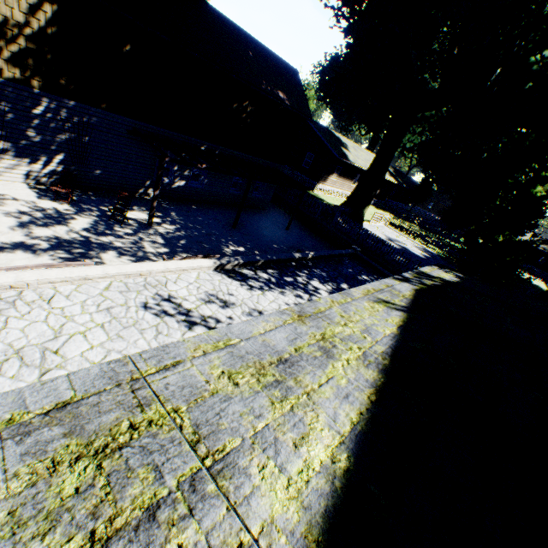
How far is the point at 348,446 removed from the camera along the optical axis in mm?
1748

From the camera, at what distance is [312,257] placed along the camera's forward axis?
1330cm

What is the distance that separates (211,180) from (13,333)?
13526 mm

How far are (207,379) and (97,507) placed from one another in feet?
2.89

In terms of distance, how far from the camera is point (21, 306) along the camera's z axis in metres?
5.30

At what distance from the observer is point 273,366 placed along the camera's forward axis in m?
2.29

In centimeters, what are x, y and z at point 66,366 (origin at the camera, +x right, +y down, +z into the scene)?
(-356, 159, 470)

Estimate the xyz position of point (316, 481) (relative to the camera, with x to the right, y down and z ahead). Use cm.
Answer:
(23, 113, 149)

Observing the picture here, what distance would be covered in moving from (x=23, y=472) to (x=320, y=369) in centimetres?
193

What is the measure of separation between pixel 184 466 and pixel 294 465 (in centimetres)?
60

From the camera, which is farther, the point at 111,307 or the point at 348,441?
the point at 111,307

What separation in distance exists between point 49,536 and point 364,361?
2.40 meters

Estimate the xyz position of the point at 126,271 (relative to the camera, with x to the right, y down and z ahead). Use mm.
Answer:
(-3742, -76, 6941)

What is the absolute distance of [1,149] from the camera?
32.7 ft

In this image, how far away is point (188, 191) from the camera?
1596 centimetres

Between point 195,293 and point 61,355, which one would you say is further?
point 195,293

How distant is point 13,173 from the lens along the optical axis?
34.6 ft

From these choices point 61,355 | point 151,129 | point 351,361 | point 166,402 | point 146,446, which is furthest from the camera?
point 151,129

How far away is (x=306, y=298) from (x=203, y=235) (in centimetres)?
631

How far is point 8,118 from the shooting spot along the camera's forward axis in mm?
9625

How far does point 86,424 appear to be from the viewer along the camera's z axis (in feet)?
4.81

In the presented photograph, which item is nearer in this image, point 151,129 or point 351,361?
point 351,361

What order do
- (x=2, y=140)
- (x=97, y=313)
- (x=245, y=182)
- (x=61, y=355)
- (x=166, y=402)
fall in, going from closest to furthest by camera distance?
(x=166, y=402), (x=61, y=355), (x=97, y=313), (x=2, y=140), (x=245, y=182)
